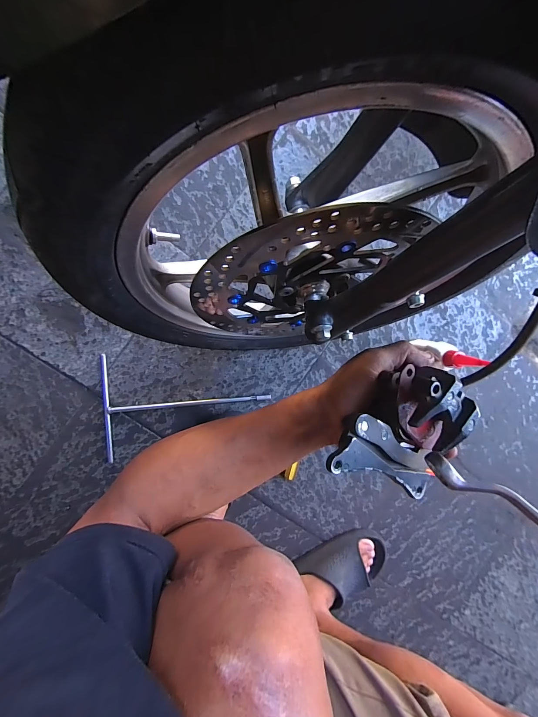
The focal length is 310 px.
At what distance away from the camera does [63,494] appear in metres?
0.555

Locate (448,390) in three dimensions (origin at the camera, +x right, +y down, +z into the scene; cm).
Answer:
(13.6, 2.4, 23.1)

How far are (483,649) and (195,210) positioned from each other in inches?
44.90

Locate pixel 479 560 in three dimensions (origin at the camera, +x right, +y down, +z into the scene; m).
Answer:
(0.473, 0.453, 0.685)

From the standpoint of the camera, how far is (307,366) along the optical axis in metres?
0.596

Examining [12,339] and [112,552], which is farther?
[12,339]

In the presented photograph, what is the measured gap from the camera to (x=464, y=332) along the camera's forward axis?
2.075ft

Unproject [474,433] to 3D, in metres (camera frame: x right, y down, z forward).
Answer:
(0.450, 0.164, 0.668)

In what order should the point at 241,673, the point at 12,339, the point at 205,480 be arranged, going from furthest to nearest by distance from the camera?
the point at 12,339
the point at 205,480
the point at 241,673

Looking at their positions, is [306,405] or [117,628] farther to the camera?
[306,405]

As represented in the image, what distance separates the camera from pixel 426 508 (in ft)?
2.170

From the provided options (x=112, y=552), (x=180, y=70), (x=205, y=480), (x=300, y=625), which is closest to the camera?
(x=180, y=70)

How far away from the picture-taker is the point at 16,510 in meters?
0.543

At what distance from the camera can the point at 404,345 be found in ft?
0.899

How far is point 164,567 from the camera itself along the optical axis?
0.226 metres

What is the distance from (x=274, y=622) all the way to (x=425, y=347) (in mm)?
491

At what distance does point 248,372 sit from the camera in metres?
0.581

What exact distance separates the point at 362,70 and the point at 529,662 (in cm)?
118.5

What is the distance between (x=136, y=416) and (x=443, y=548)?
71.0cm

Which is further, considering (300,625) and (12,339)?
(12,339)

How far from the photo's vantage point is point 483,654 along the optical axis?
2.324ft

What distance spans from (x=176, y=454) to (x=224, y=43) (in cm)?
29.1

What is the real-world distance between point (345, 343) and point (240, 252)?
407mm
